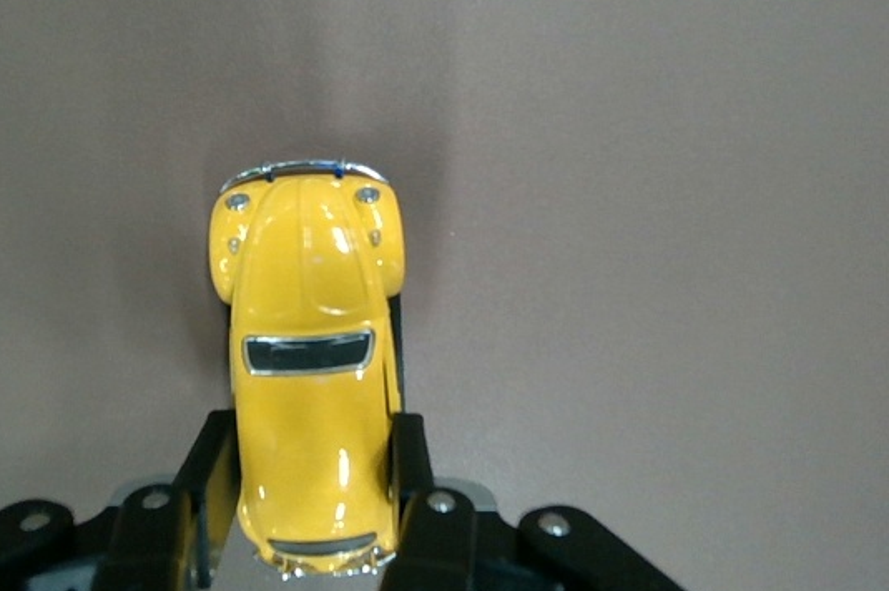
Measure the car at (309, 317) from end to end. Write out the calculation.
Actual size ≈ 9.6 cm
Opposite edges: (301, 162), (324, 573)
Apparent size = √((324 - 301)² + (573 - 162)²) = 412 px
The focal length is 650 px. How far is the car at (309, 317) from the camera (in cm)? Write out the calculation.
Distance from the camera = focal length · actual size / apparent size = 650 · 9.6 / 412 = 15.1 cm
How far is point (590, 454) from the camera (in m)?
0.19
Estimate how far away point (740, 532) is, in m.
0.20
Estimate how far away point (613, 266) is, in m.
0.18
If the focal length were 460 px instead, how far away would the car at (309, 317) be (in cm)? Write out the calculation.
Distance from the camera = focal length · actual size / apparent size = 460 · 9.6 / 412 = 10.7 cm
